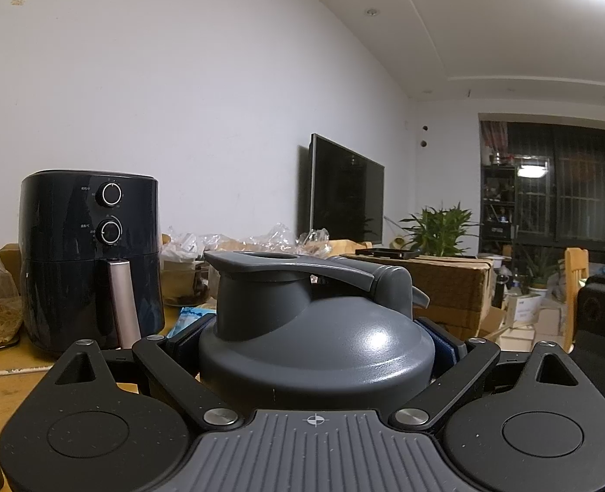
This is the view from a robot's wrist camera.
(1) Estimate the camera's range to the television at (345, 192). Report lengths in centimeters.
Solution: ~186.6 centimeters
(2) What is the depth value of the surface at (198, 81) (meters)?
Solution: ~1.035 meters
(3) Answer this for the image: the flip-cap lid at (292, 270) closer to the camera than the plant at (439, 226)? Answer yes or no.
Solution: yes
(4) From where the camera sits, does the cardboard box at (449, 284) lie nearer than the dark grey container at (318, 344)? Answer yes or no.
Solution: no
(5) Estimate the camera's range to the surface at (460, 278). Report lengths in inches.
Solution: ~16.3 inches
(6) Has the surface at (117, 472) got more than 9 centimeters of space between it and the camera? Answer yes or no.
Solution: no
